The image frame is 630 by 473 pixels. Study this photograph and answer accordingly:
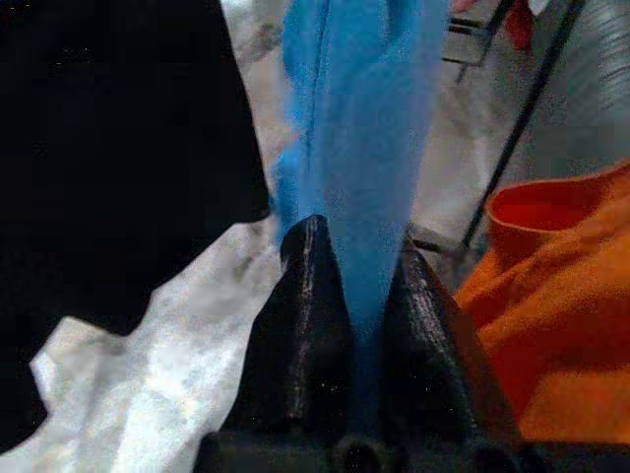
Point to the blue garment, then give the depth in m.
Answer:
(359,129), 0.060 m

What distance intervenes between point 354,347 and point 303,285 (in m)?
0.013

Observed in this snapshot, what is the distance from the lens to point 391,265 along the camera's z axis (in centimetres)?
6.4

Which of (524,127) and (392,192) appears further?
(524,127)

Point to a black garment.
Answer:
(119,148)

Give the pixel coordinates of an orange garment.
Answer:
(551, 286)

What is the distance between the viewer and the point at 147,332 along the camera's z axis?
2.621 ft

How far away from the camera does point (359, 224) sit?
0.062 meters

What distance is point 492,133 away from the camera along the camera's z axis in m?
1.015

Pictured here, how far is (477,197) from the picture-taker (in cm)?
92.1

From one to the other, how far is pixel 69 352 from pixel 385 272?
2.961 ft

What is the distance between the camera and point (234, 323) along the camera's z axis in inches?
31.63

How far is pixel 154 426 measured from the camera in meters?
0.724

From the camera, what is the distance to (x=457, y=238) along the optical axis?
87.1 cm

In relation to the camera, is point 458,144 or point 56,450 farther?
point 458,144

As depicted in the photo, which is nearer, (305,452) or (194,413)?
(305,452)

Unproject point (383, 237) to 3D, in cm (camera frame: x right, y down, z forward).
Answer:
(1.1, 0.1, 6.3)

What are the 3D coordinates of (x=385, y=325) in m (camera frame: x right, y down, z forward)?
(0.011, 0.015, 0.064)

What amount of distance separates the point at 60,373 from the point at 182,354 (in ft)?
0.768
